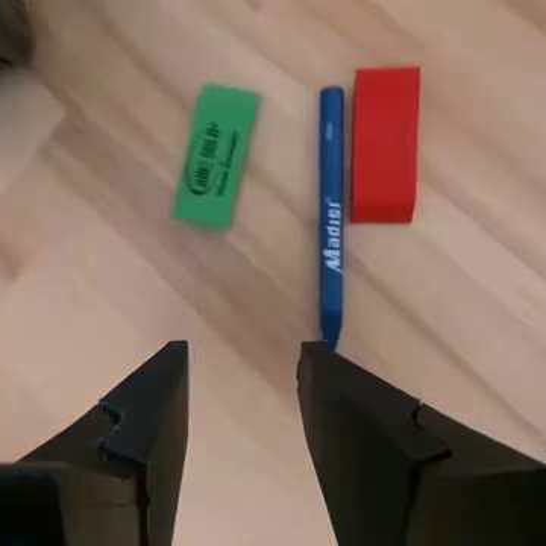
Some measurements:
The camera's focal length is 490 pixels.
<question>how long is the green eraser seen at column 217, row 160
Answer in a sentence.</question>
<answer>Measured end to end, the green eraser seen at column 217, row 160 is approximately 4.9 cm.</answer>
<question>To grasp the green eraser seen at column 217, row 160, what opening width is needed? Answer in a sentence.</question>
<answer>The green eraser seen at column 217, row 160 has a width of 2.1 cm.</answer>
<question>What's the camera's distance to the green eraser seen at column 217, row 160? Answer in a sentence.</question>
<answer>The estimated depth of the green eraser seen at column 217, row 160 from the camera is 17.0 cm.</answer>
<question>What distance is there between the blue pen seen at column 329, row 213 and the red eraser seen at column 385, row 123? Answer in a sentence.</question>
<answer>Taking depth into account, the blue pen seen at column 329, row 213 and the red eraser seen at column 385, row 123 are 3.4 cm apart.</answer>
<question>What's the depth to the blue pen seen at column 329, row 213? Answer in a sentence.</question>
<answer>The blue pen seen at column 329, row 213 appears at a camera distance of 16.3 cm.</answer>
